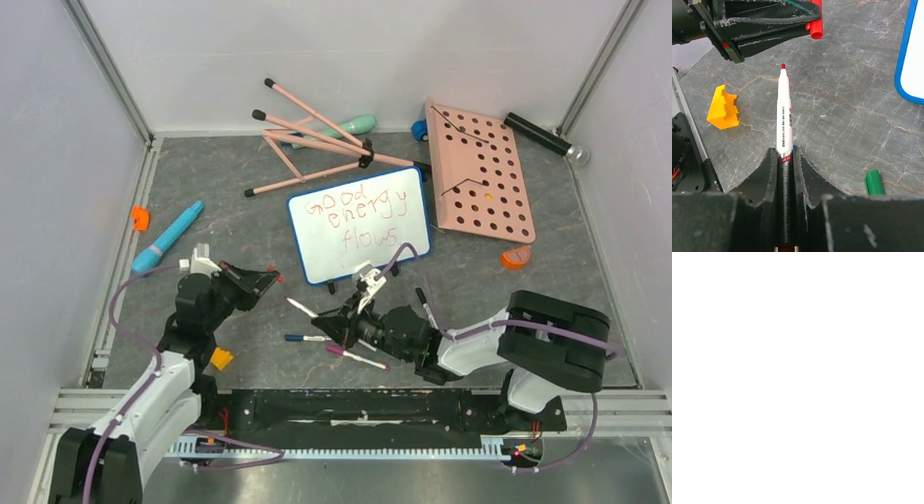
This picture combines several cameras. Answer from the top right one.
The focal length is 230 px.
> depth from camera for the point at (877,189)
Roughly 200mm.
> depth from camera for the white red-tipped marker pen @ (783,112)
Roughly 153mm.
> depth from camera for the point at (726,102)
Roughly 351mm.
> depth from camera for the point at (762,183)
Roughly 86mm.
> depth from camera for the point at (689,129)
Roughly 391mm.
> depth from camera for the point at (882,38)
Roughly 294mm.
